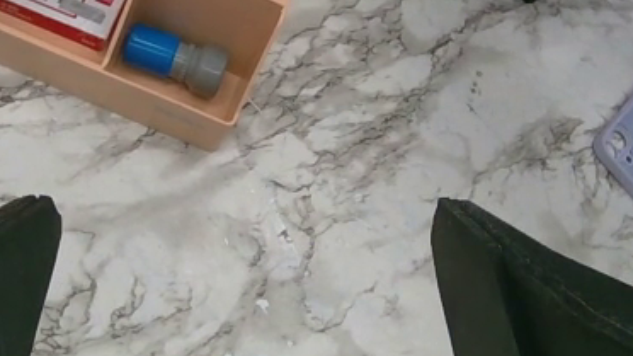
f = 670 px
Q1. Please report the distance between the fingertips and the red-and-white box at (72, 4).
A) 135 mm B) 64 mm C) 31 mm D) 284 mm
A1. D)

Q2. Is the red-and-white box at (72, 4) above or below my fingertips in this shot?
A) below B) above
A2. B)

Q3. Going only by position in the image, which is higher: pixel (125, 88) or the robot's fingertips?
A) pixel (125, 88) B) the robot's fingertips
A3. A)

